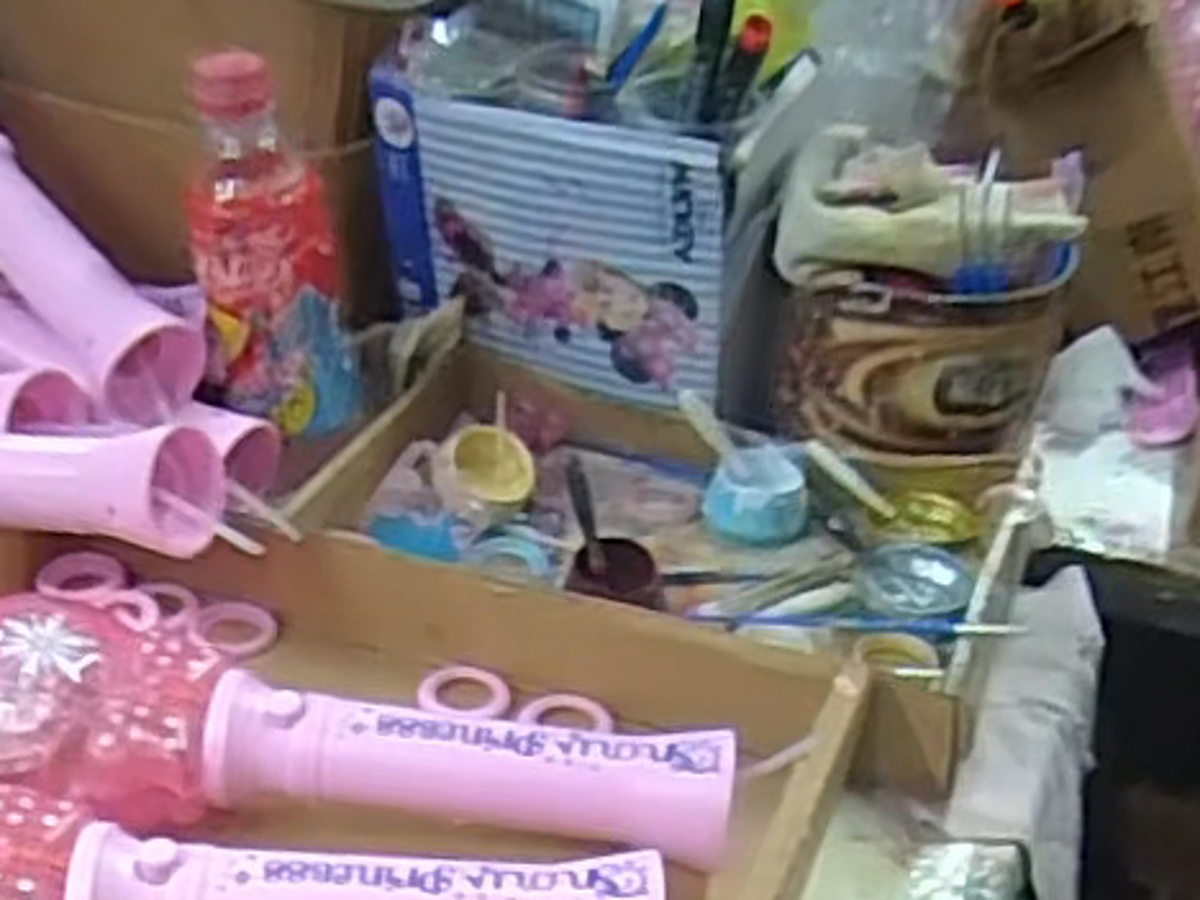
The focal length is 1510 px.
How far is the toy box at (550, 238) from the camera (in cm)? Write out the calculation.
Edge pixels: (387, 240), (727, 240)
Real size ≈ 15.9 cm
Apparent size = 727 - 387 = 340 px
Distance from the camera = focal length * real size / apparent size = 1510 * 15.9 / 340 = 70.6 cm
